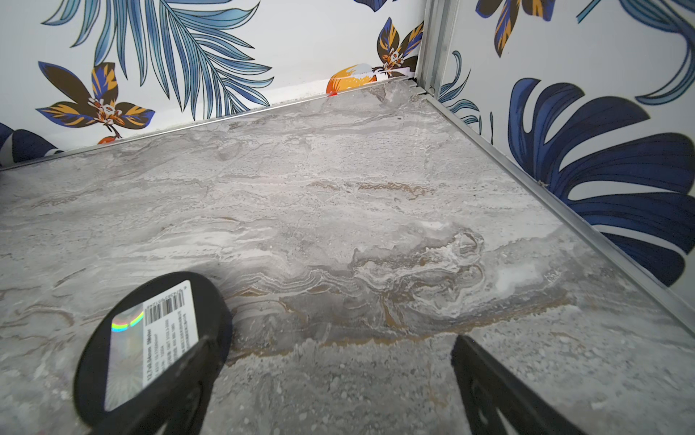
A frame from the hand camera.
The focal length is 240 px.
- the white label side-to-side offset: left by 4.0 inches
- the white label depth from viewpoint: 5.8 inches
